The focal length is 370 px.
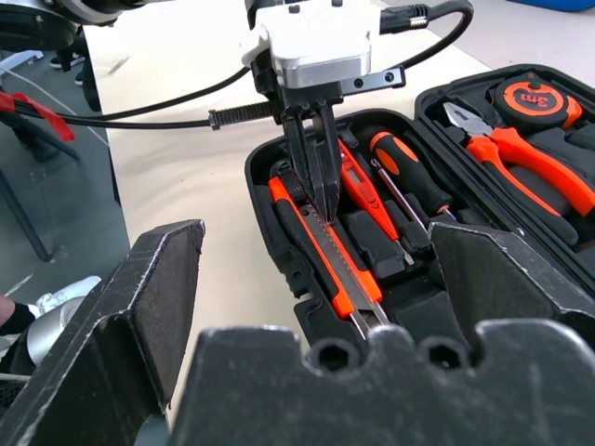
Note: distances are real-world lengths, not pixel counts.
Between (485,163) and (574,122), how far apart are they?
9.6 cm

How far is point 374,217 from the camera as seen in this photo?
247 millimetres

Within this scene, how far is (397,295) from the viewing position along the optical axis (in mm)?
224

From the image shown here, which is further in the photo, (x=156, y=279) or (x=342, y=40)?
(x=342, y=40)

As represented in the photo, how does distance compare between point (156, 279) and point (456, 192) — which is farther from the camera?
point (456, 192)

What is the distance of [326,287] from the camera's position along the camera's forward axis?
0.719ft

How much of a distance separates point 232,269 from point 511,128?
0.231 m

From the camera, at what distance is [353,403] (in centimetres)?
4.2

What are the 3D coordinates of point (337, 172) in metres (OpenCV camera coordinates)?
(0.026, -0.030, 0.229)

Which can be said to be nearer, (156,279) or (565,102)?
(156,279)

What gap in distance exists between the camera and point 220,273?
25.8 cm

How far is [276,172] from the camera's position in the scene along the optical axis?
28.7 centimetres

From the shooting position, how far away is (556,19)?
1.419ft

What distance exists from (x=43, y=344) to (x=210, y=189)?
0.244m

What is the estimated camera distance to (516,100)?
297 mm

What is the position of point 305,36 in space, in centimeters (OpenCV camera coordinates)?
(0.4, -7.6, 15.1)

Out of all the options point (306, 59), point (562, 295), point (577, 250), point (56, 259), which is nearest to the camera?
point (562, 295)

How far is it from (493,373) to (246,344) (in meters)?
0.031

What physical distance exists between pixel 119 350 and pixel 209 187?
0.258 meters

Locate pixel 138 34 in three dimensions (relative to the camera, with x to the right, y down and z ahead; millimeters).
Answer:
(-214, -256, 504)

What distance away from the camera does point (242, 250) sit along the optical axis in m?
0.268

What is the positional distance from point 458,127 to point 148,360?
28.9cm

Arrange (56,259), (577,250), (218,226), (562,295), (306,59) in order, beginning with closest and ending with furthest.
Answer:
1. (562,295)
2. (306,59)
3. (577,250)
4. (218,226)
5. (56,259)
